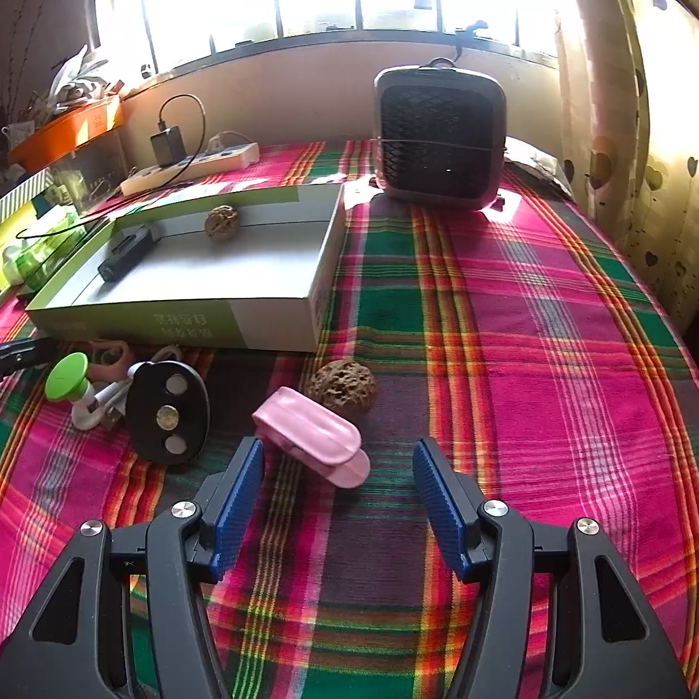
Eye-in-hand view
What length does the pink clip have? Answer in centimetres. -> 4.8
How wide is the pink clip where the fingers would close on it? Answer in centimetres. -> 2.1
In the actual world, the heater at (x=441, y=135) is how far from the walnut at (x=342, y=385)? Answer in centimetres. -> 22.4
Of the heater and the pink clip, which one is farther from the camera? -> heater
